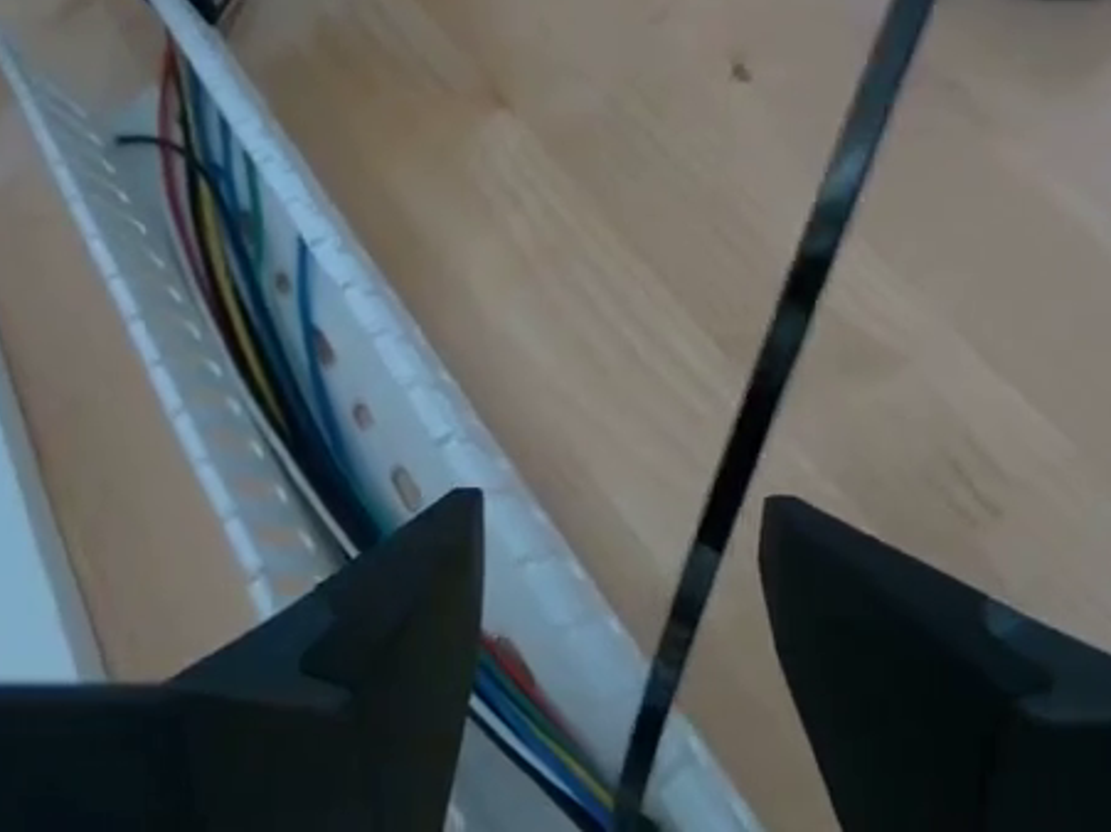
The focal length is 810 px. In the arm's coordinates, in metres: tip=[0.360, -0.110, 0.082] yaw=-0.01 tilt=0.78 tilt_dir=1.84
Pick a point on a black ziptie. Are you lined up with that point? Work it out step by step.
Black ziptie: pixel (787, 343)
Going straight down, the gripper lands at: (692, 605)
Gap right in the image: about 0.026 m
Gap up in the image: about 0.059 m
Image right, in the arm's axes = (cos(yaw), sin(yaw)) = (cos(-0.01), sin(-0.01)) = (1.000, -0.010)
Image up, in the arm's axes = (-sin(yaw), cos(yaw)) = (0.010, 1.000)
Move = gap right * image right + gap up * image up = 0.026 * (1.000, -0.010) + 0.059 * (0.010, 1.000) = (0.027, 0.059) m
Goal = tip + move = (0.360, -0.110) + (0.027, 0.059) = (0.387, -0.051) m
Distance to move = sqrt(0.027^2 + 0.059^2) = 0.065 m
Lined up (within 0.02 m)? 0.065 >= 0.02, so no
